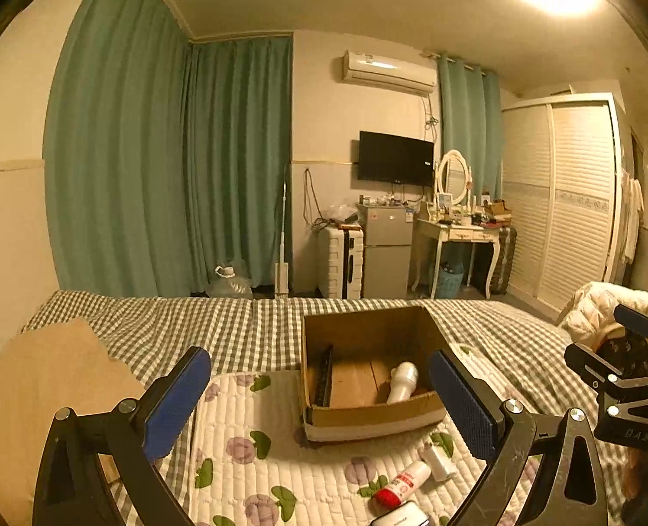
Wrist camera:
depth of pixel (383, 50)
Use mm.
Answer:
1908 mm
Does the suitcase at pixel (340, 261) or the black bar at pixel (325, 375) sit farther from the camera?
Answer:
the suitcase
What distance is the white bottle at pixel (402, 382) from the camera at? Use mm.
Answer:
370 mm
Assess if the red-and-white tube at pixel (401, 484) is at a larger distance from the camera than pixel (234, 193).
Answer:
no
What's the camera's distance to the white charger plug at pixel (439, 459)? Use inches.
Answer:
10 in
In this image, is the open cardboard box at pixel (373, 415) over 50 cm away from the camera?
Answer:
no
